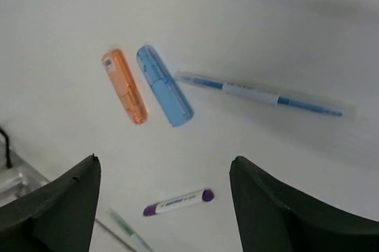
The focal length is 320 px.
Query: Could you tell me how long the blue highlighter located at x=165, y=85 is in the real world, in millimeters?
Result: 84 mm.
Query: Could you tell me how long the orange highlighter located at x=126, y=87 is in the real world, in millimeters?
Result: 85 mm.
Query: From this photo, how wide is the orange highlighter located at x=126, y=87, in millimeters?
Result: 25 mm.
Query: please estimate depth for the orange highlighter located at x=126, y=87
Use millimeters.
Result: 338 mm.
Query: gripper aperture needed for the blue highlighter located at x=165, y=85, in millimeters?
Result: 24 mm.
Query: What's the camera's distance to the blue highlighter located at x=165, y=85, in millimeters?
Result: 301 mm.
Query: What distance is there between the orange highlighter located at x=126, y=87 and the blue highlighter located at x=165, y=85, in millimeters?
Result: 56 mm.
